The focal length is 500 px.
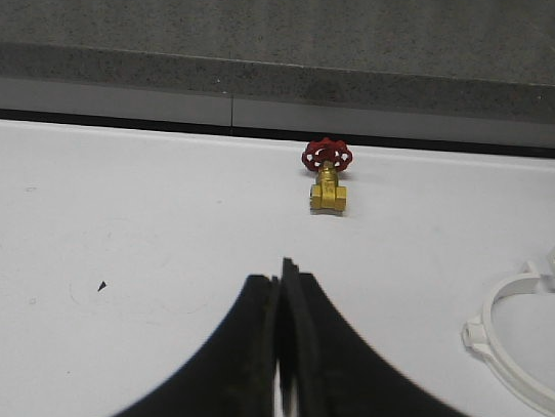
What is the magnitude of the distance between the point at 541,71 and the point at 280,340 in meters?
0.528

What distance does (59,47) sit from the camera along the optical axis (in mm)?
515

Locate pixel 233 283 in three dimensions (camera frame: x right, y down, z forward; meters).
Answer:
(-0.036, 0.062, 0.422)

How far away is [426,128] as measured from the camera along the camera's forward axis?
0.573 m

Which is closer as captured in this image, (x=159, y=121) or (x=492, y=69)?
(x=492, y=69)

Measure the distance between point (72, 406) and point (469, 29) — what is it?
0.575 meters

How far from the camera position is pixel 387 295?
0.422 m

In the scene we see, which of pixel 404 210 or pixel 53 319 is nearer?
pixel 53 319

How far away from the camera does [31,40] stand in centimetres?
51.7

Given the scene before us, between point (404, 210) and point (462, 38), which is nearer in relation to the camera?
point (404, 210)

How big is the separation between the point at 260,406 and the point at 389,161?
51.8 cm

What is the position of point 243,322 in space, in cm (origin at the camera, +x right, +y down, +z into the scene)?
(-0.7, 2.2, 9.8)

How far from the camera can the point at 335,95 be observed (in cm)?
54.0

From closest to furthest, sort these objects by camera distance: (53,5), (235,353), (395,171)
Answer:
(235,353), (395,171), (53,5)

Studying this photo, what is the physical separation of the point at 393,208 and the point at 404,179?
0.166 ft

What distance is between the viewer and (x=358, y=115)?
1.852 ft

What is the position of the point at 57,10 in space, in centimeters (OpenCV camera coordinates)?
(-25.4, -22.8, 57.8)

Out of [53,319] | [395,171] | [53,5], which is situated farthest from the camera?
[53,5]

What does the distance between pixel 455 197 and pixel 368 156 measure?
105mm

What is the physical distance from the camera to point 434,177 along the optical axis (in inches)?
21.46

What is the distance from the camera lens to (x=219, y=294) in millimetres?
413

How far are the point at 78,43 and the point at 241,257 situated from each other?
0.287 meters

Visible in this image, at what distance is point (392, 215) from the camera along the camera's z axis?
49.7cm
